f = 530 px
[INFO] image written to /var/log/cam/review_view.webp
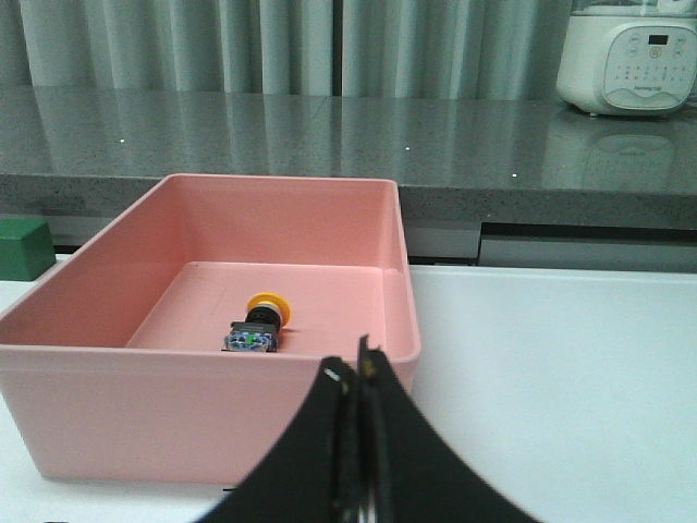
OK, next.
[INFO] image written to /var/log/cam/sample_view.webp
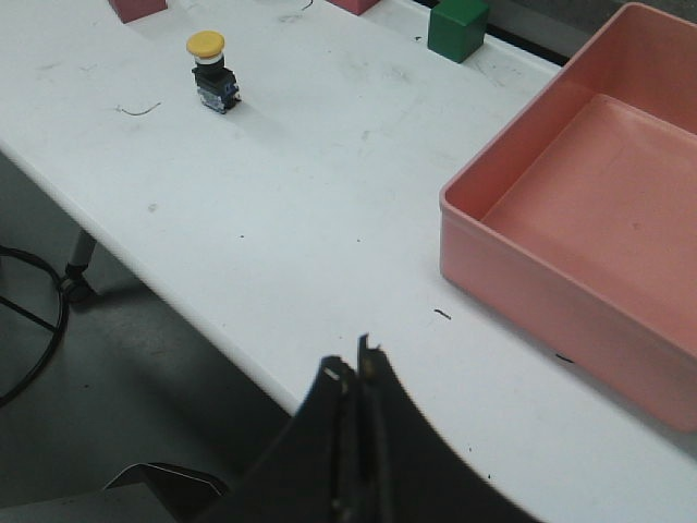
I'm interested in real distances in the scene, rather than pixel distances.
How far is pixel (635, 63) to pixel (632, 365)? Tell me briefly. Roughly 0.324 metres.
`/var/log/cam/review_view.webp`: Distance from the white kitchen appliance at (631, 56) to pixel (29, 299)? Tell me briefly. Somewhere around 0.916 metres.
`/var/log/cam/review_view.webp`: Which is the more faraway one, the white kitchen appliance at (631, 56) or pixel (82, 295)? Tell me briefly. The white kitchen appliance at (631, 56) lies farther out.
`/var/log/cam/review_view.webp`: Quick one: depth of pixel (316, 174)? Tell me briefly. I'd say 0.607 metres.
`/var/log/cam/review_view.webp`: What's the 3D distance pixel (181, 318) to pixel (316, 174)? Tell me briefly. They're about 0.221 metres apart.
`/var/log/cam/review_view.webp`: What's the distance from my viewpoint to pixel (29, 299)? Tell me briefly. Depth: 0.331 metres.
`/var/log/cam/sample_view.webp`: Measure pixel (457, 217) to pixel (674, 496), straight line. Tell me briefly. Roughly 0.236 metres in a straight line.
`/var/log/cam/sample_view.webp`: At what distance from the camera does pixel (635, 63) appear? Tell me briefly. Somewhere near 0.531 metres.
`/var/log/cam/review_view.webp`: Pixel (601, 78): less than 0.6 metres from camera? no
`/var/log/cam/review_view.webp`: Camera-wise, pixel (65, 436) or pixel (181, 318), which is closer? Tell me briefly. Looks like pixel (65, 436).
